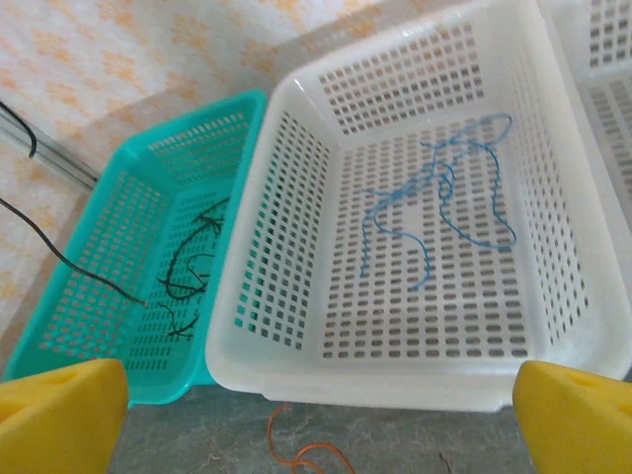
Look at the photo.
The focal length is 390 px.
[INFO] depth of pixel (x=131, y=370): 45.6 centimetres
[INFO] distance from camera to pixel (x=467, y=377): 20.1 centimetres
[INFO] depth of pixel (x=582, y=44): 35.7 centimetres
[INFO] distant one of pixel (x=153, y=90), pixel (x=461, y=276): Pixel (x=153, y=90)
[INFO] pixel (x=89, y=444) depth (from camera): 8.0 centimetres
[INFO] range pixel (x=153, y=90) to pixel (x=467, y=377): 59.6 centimetres
[INFO] pixel (x=185, y=70) distance from viewpoint: 55.4 centimetres
